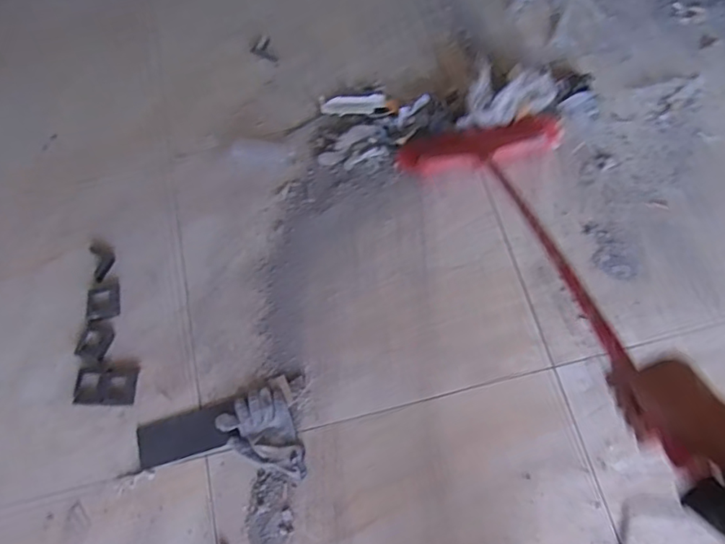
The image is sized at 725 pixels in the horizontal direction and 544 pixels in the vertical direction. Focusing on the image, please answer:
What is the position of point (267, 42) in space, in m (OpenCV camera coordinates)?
(-0.249, -0.600, 1.430)

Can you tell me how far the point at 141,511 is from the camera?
112.5cm

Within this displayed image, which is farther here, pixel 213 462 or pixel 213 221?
pixel 213 221

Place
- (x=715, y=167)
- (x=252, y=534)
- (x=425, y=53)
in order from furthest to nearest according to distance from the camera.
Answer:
1. (x=425, y=53)
2. (x=715, y=167)
3. (x=252, y=534)

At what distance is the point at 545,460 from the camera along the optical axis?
110.9cm

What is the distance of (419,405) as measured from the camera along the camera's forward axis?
116.1 centimetres

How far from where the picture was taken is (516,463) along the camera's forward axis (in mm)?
1114

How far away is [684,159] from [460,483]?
35.16 inches

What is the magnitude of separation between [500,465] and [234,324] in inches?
25.61

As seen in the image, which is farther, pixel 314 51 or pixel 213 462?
pixel 314 51

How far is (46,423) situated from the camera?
1159mm

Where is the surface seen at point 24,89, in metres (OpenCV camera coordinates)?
(-0.838, -0.454, 1.354)

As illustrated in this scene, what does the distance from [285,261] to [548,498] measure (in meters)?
0.754

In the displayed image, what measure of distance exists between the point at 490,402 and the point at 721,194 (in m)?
0.708

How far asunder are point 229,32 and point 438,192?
0.693 m

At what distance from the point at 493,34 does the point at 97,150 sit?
1.049 meters

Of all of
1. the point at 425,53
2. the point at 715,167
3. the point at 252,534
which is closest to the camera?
the point at 252,534

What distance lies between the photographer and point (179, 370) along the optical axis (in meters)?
1.215

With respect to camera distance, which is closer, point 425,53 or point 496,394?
point 496,394

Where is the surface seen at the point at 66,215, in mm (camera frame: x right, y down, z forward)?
(-715, -137, 1319)

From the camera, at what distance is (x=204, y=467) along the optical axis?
114.7 centimetres

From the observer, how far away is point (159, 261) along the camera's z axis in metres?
1.286

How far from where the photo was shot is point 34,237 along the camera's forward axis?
130.5cm
